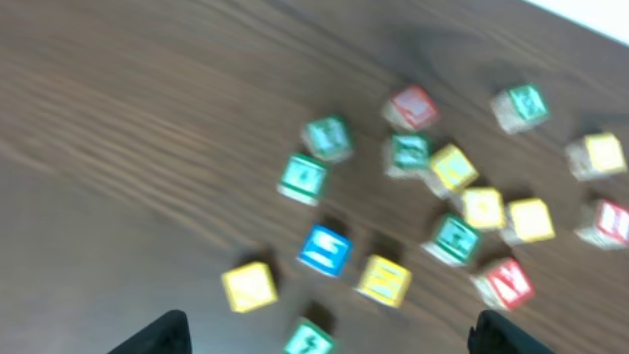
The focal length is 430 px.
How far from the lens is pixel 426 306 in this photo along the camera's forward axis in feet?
1.18

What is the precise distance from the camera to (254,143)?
1.258ft

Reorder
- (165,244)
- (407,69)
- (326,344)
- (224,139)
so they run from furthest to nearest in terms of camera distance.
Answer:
(407,69) → (224,139) → (165,244) → (326,344)

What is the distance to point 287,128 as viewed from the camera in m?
0.39

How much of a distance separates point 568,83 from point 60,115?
477 millimetres

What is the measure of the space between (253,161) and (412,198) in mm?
144

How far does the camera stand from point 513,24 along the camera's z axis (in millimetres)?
436

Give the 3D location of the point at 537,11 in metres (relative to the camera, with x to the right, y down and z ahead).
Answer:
(0.233, -0.172, 0.442)

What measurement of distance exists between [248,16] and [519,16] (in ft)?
0.90

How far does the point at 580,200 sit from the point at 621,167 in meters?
0.06

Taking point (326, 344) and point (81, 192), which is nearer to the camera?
point (326, 344)

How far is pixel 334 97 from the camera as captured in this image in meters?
0.40

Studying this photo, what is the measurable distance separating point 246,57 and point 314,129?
10.4 centimetres

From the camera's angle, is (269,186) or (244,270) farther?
(269,186)

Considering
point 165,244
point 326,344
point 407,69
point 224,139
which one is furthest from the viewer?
point 407,69

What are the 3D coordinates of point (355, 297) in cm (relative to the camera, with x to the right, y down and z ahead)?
(3.5, 10.0, 35.8)

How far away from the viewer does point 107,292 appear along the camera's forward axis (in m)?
0.34

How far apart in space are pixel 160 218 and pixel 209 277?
64 millimetres

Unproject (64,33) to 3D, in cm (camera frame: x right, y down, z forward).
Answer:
(-22.5, -12.9, 39.5)

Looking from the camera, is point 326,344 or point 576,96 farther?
point 576,96

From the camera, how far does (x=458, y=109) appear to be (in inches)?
16.02

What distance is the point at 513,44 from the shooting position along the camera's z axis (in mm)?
429

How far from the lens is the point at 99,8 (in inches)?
15.87
